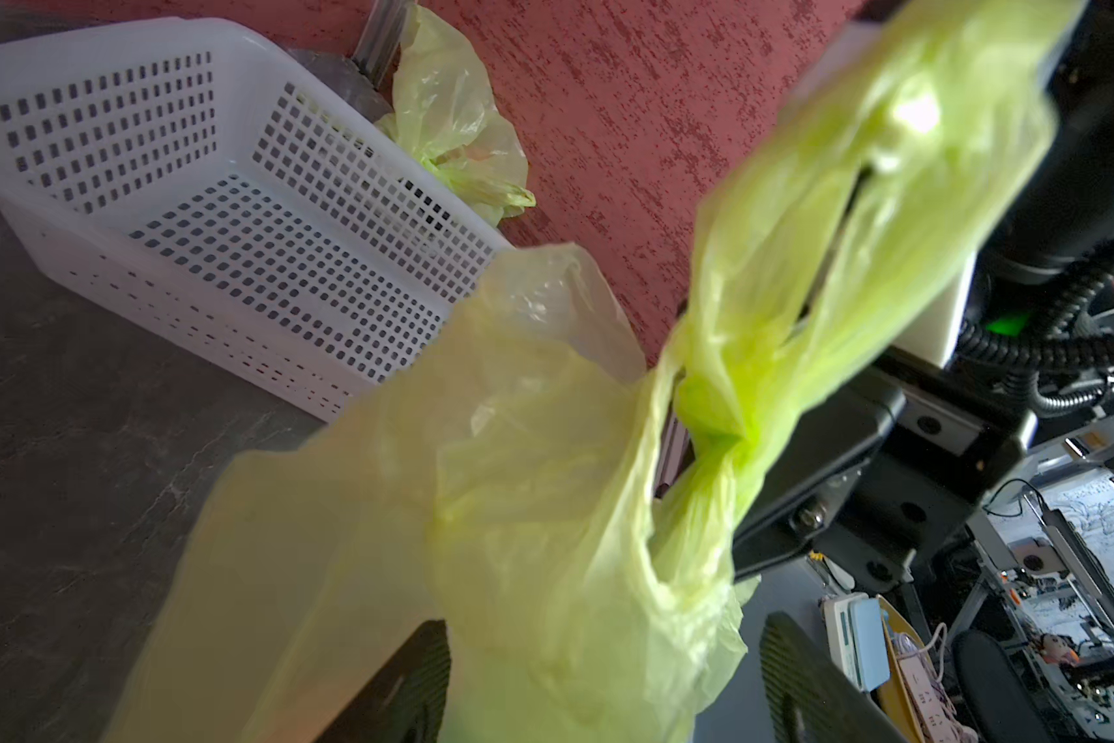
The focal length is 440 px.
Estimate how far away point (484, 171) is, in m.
0.581
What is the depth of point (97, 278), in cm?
26.5
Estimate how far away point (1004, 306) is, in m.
0.160
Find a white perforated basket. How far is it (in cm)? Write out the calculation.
Location: (190, 181)
Opposite edges: (114, 311), (307, 72)
Span in the image = √((307 - 114)² + (311 - 72)²) = 307 px
Real span ≈ 24.5 cm
Depth = focal length × real span / span in the image = 440 × 24.5 / 307 = 35.1 cm
